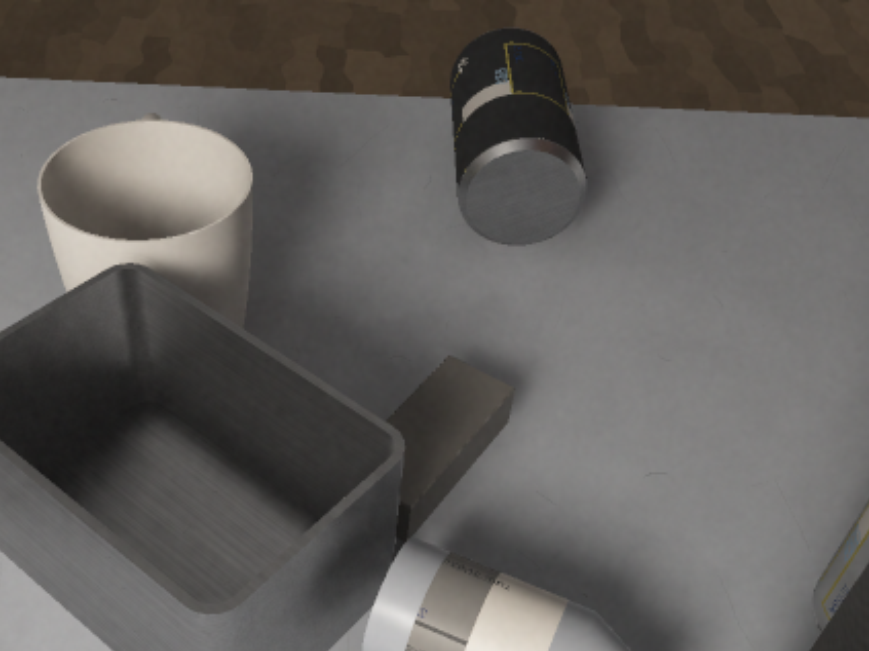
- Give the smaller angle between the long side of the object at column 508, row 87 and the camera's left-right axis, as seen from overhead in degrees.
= 89
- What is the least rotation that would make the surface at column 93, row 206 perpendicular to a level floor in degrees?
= 4
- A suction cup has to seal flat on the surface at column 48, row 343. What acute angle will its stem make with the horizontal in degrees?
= 0
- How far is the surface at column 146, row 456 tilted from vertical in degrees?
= 90
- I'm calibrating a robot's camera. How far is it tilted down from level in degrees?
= 42
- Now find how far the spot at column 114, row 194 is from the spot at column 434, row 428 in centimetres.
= 19.2
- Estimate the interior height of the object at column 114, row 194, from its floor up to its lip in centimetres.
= 7.9
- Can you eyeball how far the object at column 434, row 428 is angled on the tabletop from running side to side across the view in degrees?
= 58
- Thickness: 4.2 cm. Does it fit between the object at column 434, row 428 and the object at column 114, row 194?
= yes
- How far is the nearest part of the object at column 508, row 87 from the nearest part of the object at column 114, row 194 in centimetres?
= 11.7
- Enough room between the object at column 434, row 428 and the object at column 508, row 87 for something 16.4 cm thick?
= no
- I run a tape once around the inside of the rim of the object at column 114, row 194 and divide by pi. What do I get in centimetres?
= 8.7
